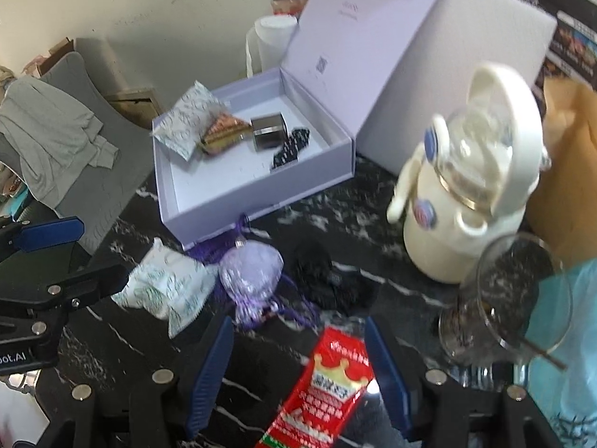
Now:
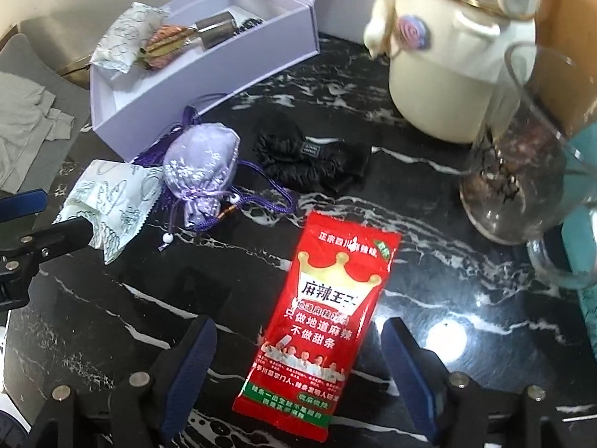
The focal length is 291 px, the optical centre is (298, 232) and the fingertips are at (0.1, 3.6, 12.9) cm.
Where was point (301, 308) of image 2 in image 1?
[311, 392]
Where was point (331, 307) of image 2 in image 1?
[331, 395]
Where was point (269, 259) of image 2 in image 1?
[293, 355]
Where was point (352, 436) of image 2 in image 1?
out of view
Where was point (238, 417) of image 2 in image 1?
out of view
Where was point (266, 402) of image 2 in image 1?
out of view
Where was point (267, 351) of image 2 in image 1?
[284, 416]
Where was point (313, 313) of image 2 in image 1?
[318, 397]
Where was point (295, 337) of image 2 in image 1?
[304, 410]
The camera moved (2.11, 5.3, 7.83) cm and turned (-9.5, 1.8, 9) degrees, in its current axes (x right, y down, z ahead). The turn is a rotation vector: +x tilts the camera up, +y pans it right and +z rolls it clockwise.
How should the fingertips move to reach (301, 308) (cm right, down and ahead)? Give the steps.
Same point in image 1: (311, 392)
Lens distortion: too large to triangulate
Depth ≈ 16.9 cm
Right of the camera = (x − centre x) × depth ÷ focal length = (301 − 298) × 16.9 ÷ 291 = 0.2 cm
Down from the camera = (y − centre y) × depth ÷ focal length = (308 − 232) × 16.9 ÷ 291 = 4.4 cm
From the fingertips = (right, down, depth) − fingertips = (0.2, 4.4, 16.9) − (0.1, 3.6, 12.9) = (0.1, 0.8, 4.0) cm
If I closed now, would that point be between the fingertips? no
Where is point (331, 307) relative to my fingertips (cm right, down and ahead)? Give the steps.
Same point in image 1: (331, 395)
Lens distortion: too large to triangulate
Depth ≈ 16.7 cm
Right of the camera = (x − centre x) × depth ÷ focal length = (331 − 298) × 16.7 ÷ 291 = 1.9 cm
Down from the camera = (y − centre y) × depth ÷ focal length = (307 − 232) × 16.7 ÷ 291 = 4.3 cm
From the fingertips = (right, down, depth) − fingertips = (1.9, 4.3, 16.7) − (0.1, 3.6, 12.9) = (1.8, 0.7, 3.8) cm
If I closed now, would that point be between the fingertips? no
